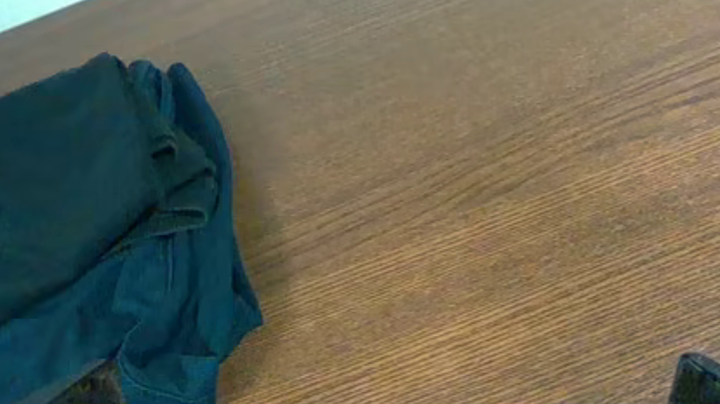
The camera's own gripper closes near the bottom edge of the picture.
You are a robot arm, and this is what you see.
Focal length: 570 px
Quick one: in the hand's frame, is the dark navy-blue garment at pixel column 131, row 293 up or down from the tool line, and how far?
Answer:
down: 8.2 cm
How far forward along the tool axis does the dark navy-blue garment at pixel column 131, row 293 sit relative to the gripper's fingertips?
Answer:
13.6 cm
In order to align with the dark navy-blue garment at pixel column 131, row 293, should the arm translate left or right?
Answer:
left
